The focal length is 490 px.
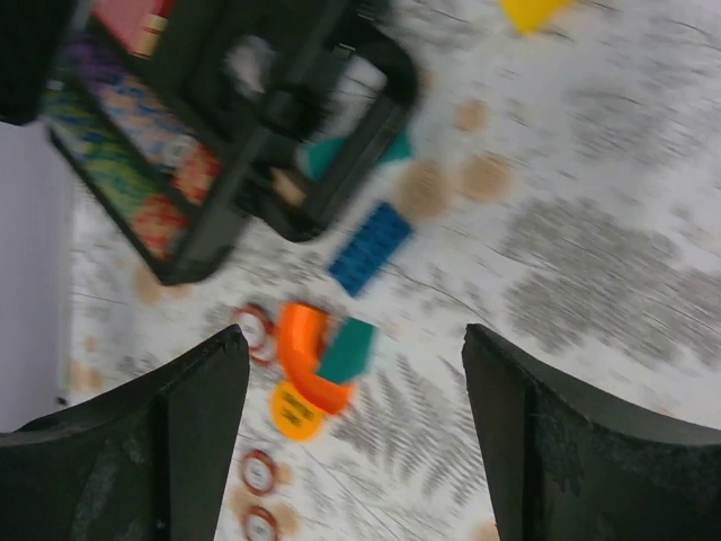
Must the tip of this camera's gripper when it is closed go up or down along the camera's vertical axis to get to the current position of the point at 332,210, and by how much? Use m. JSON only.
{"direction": "up", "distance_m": 0.058}

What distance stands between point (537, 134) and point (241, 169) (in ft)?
0.605

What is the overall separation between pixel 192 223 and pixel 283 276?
0.078 m

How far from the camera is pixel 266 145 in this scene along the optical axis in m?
0.319

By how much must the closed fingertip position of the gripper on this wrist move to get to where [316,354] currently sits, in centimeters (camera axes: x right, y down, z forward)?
(-3.1, 4.1, 20.3)

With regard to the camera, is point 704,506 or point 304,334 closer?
point 704,506

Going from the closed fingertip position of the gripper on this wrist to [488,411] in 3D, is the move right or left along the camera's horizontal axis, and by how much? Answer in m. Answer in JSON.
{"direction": "right", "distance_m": 0.033}

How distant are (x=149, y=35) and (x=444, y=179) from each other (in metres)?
0.235

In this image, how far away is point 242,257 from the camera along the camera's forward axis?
15.54 inches

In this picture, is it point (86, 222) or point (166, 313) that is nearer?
point (166, 313)

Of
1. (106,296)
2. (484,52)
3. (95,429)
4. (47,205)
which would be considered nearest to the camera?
(95,429)

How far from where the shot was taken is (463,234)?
0.306 m

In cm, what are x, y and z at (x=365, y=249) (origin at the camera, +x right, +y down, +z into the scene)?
(0.3, -1.4, 32.9)

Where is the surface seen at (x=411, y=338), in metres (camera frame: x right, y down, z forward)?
(0.034, 0.046, 0.329)

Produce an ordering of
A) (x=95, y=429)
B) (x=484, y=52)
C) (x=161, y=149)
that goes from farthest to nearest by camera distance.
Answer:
(x=161, y=149) > (x=484, y=52) > (x=95, y=429)

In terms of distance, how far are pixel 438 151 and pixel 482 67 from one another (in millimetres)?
55

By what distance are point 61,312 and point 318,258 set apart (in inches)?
16.77

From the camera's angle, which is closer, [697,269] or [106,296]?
[697,269]

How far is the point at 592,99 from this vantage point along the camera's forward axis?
0.873 ft

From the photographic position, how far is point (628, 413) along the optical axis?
3.17 inches

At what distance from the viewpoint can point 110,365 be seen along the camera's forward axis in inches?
19.32

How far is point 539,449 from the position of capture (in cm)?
8.7

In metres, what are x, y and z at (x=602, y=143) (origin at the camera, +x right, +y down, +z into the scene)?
(0.132, -0.069, 0.265)

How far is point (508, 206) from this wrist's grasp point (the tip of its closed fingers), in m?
0.178

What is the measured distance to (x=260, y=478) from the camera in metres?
0.403

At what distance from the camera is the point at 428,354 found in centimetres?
32.3

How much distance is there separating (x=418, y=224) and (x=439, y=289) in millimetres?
44
